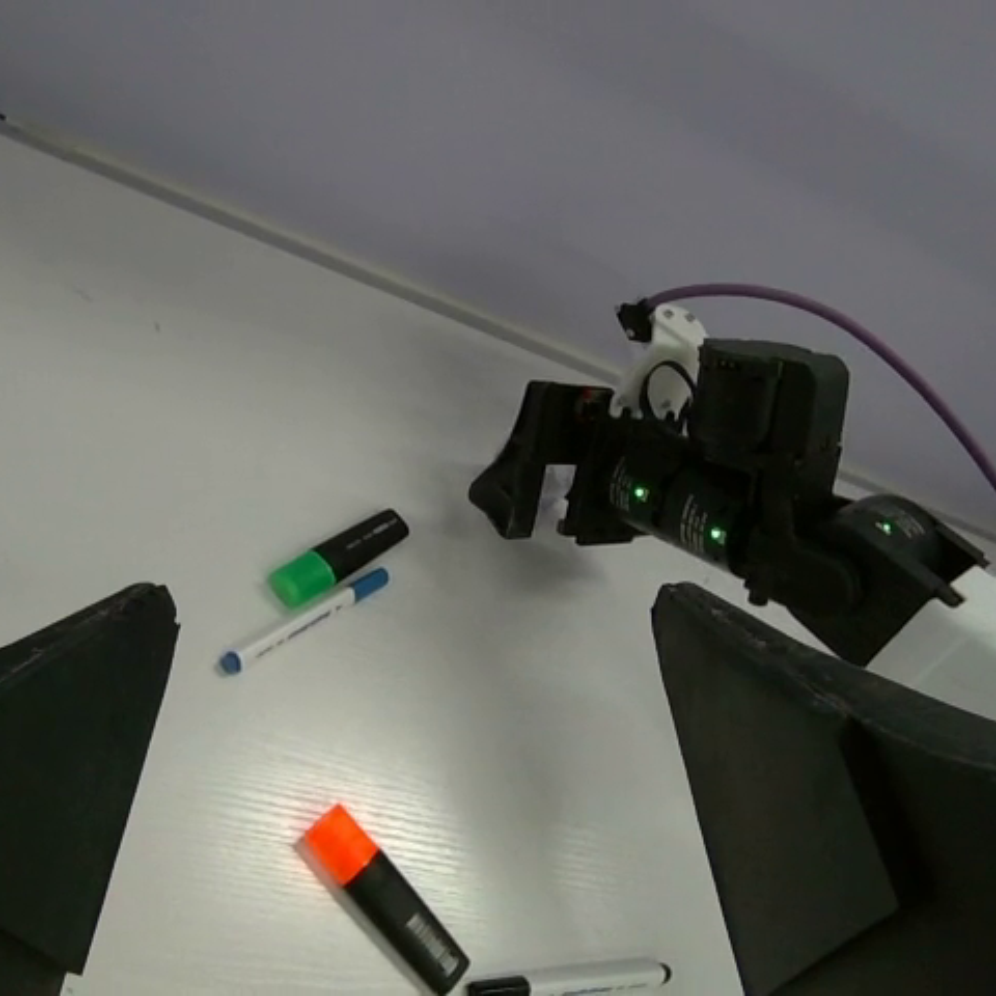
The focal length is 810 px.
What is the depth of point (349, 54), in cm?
58.6
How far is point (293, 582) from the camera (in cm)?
48.1
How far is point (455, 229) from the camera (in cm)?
68.8
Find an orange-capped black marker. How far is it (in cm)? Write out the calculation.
Pixel: (339, 841)
Opposite edges: (369, 918), (408, 884)
Apparent size = √((408 - 369)² + (918 - 884)²) = 52 px
Physical size ≈ 2.5 cm
Distance = focal length × physical size / apparent size = 810 × 2.5 / 52 = 38.9 cm
